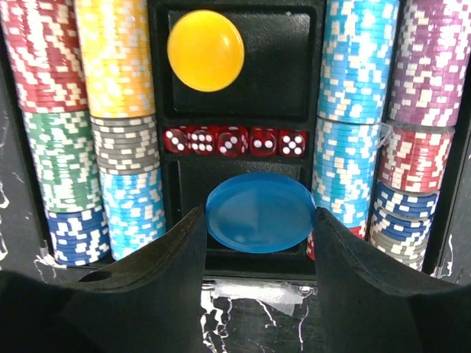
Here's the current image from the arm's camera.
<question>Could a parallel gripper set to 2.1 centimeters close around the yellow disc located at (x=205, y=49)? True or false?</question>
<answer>false</answer>
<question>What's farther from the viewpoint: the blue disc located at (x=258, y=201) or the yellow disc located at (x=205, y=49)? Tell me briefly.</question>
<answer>The yellow disc, I'd say.</answer>
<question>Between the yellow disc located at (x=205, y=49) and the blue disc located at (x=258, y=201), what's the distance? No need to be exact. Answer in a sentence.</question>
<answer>They're about 12 centimeters apart.</answer>
